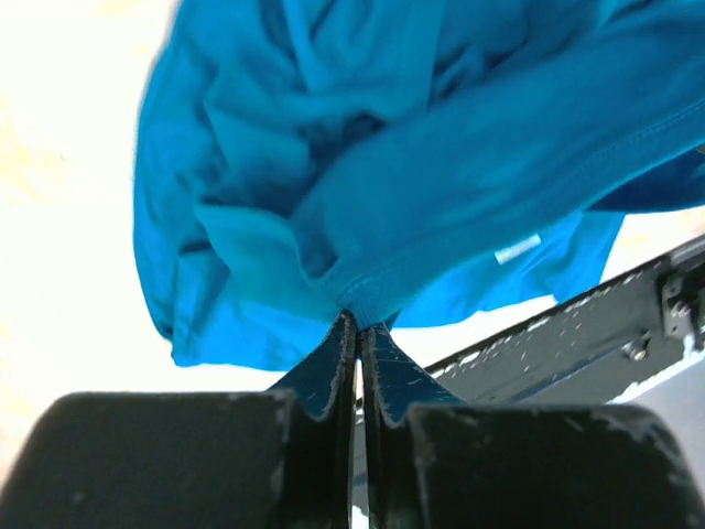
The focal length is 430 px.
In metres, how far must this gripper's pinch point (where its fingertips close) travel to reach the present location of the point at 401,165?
0.082

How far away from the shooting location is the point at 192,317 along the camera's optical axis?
0.243m

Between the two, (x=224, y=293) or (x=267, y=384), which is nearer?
(x=224, y=293)

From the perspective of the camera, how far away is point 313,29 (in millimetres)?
221

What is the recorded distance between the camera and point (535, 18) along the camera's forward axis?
247 millimetres

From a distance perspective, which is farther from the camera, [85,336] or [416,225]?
[85,336]

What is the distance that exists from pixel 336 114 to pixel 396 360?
0.166 m

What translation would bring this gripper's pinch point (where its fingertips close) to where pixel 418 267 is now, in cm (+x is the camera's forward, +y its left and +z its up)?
(1.3, -2.2, 1.8)

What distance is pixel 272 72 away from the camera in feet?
0.725

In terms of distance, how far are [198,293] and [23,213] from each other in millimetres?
95

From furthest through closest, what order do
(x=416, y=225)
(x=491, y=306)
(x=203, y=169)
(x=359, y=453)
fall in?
1. (x=491, y=306)
2. (x=203, y=169)
3. (x=416, y=225)
4. (x=359, y=453)

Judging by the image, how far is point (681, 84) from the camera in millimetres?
184

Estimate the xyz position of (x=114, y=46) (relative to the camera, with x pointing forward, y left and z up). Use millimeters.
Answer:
(208, 120, 107)

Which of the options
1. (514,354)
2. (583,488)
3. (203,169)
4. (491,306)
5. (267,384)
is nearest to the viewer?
(583,488)

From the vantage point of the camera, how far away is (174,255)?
23.7 centimetres

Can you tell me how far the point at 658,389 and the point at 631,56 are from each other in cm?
34.9

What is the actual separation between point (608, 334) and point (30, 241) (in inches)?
16.75

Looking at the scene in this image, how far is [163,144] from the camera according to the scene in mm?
217

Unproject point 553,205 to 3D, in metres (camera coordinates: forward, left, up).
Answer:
(0.171, -0.078, 0.024)

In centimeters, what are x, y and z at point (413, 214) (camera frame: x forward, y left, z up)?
(18.1, -2.3, 2.1)

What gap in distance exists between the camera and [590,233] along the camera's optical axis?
26.6 centimetres

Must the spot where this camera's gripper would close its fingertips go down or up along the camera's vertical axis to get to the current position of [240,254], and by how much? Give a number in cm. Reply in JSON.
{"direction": "up", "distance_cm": 2.5}

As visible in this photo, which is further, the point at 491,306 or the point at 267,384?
the point at 491,306

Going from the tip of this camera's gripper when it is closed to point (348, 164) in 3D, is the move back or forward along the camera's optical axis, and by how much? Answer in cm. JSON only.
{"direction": "forward", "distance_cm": 5.2}

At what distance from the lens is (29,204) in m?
0.216

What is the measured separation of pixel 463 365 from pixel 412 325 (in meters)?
0.072

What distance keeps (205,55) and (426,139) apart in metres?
0.120
